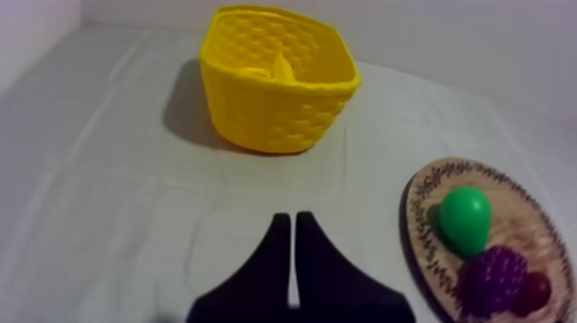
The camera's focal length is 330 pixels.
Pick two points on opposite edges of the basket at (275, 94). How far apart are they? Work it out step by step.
True span ≈ 18.0 cm
Edge pixels: (198, 59), (345, 103)
Apparent span = sqrt((345 - 198)^2 + (103 - 59)^2) = 153 px
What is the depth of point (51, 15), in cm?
48.5
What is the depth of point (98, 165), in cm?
35.4
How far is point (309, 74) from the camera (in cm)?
53.2
